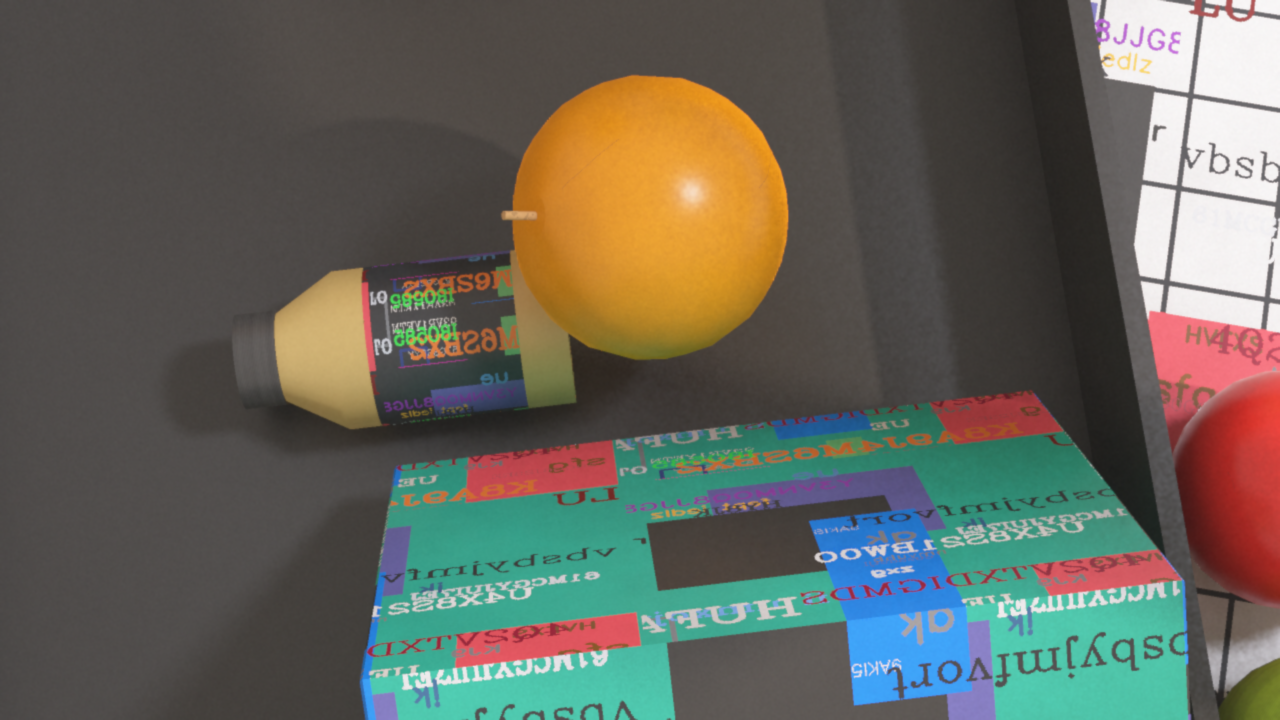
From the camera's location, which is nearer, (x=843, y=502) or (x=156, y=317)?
(x=843, y=502)

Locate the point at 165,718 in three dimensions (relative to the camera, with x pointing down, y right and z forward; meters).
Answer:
(0.113, -0.149, 0.700)

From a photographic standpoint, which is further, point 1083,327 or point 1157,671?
point 1083,327

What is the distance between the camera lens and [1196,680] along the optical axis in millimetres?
630

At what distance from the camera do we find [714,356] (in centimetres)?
72.7

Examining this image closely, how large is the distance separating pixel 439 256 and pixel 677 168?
0.142 meters

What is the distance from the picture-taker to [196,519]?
0.715 m

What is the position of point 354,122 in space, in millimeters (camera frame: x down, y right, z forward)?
(-80, -96, 746)

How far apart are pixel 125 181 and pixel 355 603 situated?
16.2 centimetres

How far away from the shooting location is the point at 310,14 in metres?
0.755

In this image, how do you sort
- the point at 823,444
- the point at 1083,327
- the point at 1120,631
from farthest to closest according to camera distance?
the point at 1083,327 > the point at 823,444 > the point at 1120,631

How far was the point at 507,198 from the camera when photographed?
739 millimetres

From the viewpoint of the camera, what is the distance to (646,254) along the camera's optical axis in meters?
0.616

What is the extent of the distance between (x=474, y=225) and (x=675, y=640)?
24.1 cm

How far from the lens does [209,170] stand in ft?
2.435

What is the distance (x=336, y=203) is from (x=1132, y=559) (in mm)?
309

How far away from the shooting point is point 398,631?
55.7 centimetres
